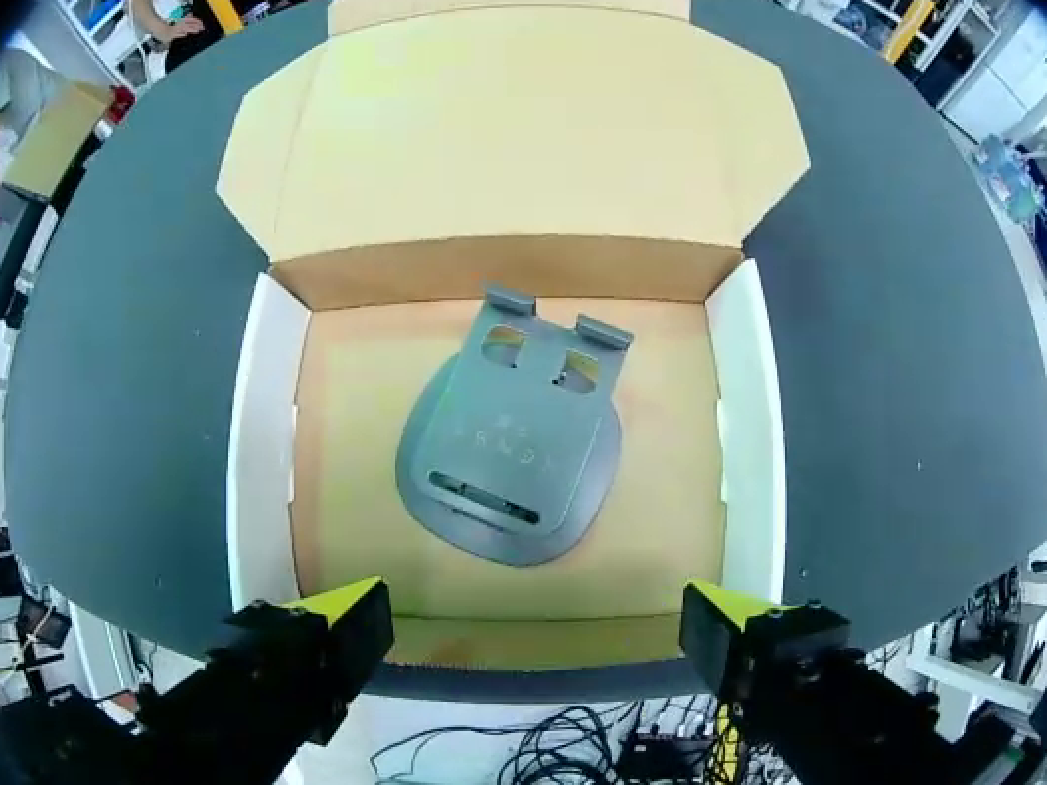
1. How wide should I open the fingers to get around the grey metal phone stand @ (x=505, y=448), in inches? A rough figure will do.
approximately 3 in
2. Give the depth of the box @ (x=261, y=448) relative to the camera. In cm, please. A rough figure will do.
approximately 14 cm
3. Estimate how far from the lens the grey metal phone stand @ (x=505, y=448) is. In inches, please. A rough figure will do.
approximately 6 in
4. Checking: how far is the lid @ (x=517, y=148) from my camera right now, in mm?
approximately 131 mm
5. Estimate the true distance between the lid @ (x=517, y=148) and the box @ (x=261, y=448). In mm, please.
approximately 154 mm
